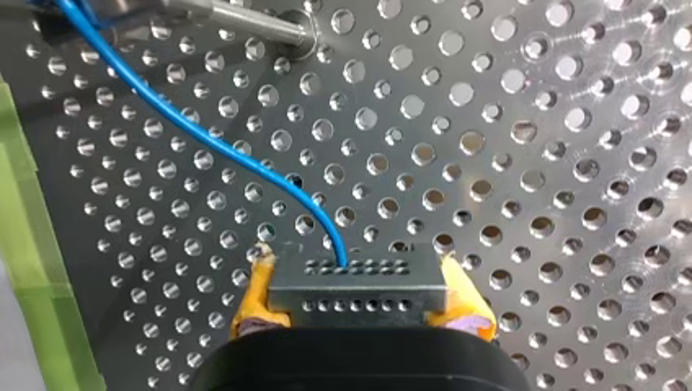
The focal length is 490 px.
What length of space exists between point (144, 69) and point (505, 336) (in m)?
0.20

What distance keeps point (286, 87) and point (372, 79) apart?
0.04 m

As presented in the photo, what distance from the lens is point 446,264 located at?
0.412ft

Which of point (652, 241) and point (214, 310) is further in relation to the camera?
point (214, 310)

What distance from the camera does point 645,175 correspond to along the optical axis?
0.622ft

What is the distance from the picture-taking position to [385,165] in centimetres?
21.2

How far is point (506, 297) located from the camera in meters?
0.21

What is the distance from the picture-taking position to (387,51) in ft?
0.66

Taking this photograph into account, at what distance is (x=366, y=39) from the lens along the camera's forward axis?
20.1cm

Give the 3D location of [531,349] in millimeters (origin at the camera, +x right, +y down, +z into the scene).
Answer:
(80, 62, 217)

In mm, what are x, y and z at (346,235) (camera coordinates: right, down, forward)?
(-1, 12, 223)

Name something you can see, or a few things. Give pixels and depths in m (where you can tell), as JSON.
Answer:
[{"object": "metal post", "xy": [247, 25], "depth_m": 0.153}, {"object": "grey connector", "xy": [359, 303], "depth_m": 0.110}, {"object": "blue cable", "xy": [203, 137]}]

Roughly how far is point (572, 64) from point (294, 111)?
11.2cm

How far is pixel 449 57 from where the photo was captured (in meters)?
0.20

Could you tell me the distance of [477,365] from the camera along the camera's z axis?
7.8 centimetres

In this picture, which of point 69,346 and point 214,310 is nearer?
point 214,310

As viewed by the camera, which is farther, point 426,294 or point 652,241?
point 652,241

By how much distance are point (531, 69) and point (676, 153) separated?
0.206ft
